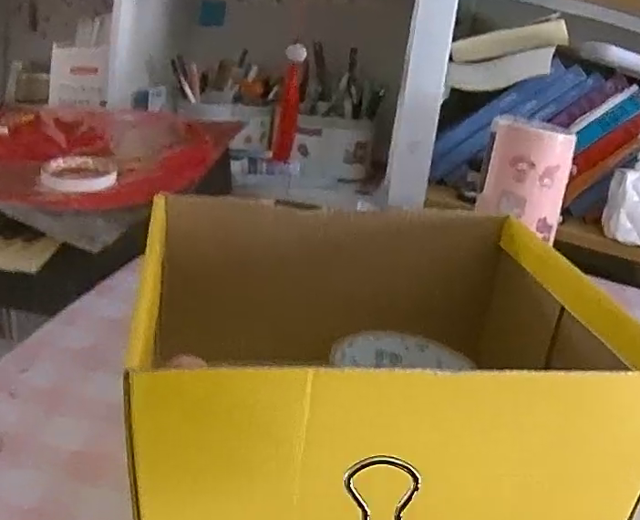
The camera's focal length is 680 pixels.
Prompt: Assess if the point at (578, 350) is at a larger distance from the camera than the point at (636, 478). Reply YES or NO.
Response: YES

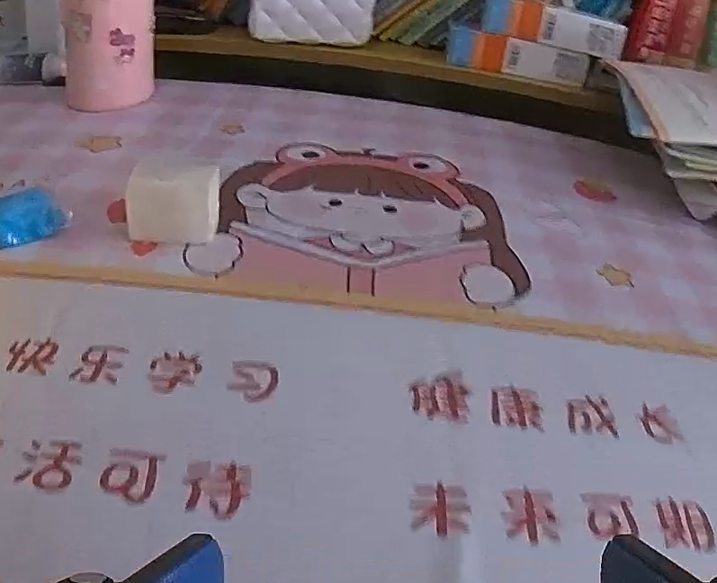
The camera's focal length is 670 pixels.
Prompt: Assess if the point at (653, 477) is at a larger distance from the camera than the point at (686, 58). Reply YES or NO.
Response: NO

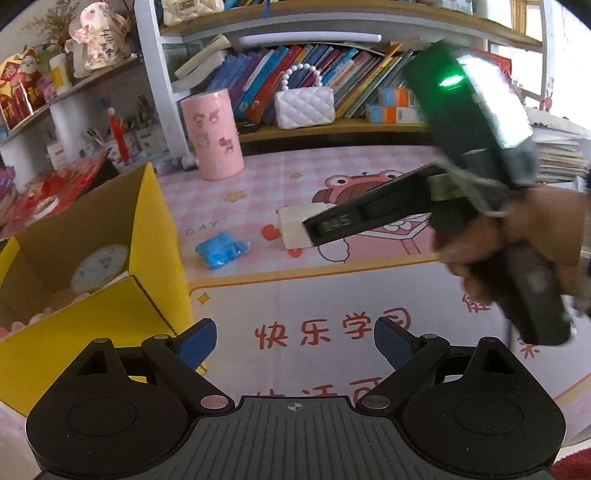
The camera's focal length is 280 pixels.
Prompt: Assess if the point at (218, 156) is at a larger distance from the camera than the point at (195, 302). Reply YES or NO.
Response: YES

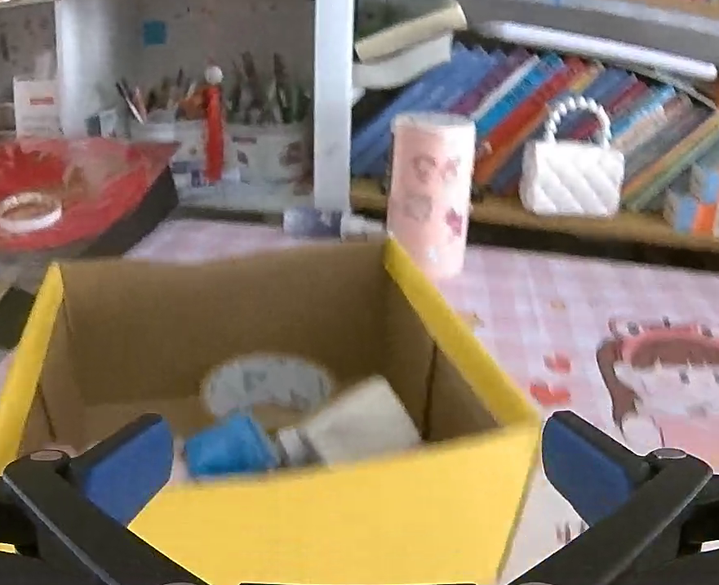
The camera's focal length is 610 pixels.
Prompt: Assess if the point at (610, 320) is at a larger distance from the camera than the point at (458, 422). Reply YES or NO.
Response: YES

